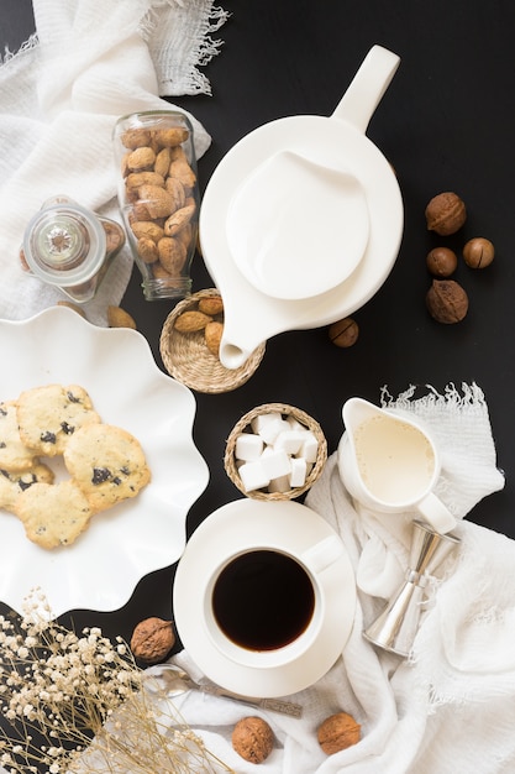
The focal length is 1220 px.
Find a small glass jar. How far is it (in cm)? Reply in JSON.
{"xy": [158, 197], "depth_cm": 91.1}
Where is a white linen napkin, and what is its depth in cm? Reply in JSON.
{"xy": [446, 644], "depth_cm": 94.1}
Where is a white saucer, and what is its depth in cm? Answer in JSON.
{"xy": [232, 540], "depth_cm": 94.7}
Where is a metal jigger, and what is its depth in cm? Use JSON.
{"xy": [410, 591], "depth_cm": 94.8}
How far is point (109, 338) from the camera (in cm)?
94.8
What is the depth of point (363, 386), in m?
0.979
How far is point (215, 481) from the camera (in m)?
0.978
